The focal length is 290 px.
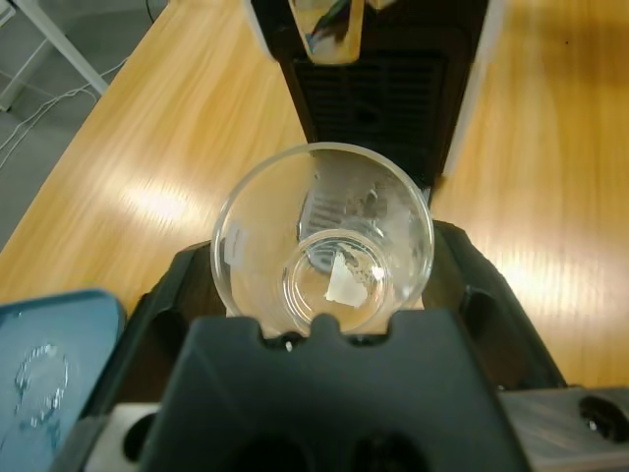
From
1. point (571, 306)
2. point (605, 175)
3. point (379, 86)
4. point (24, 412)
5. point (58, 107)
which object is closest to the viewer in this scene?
point (379, 86)

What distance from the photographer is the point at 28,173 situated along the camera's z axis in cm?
158.2

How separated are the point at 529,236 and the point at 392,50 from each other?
153 mm

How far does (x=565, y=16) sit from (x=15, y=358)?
1.914 feet

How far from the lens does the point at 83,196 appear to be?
0.302 metres

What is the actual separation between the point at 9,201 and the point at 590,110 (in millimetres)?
2318

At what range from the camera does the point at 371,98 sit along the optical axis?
14.6 cm

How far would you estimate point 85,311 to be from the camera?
0.802ft

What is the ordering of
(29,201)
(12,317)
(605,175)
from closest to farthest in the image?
1. (605,175)
2. (12,317)
3. (29,201)

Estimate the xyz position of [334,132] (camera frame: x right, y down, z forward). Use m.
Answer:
(0.008, -0.074, 0.175)

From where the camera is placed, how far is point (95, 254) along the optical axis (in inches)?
10.62

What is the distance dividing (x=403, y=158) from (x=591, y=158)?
14.6 centimetres

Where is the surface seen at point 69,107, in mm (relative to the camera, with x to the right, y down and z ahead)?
(-1521, -889, 1724)

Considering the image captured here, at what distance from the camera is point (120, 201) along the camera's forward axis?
0.946 feet

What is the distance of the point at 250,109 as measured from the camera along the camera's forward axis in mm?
297

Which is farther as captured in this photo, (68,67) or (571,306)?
(68,67)

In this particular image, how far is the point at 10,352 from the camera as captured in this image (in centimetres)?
24.5

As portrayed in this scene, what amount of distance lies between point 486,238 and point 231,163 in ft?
0.739

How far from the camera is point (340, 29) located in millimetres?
87

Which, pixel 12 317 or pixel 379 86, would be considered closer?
pixel 379 86

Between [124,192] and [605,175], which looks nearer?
[605,175]

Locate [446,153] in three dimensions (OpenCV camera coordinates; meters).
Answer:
(0.078, -0.063, 0.181)

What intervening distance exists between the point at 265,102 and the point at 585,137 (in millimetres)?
275
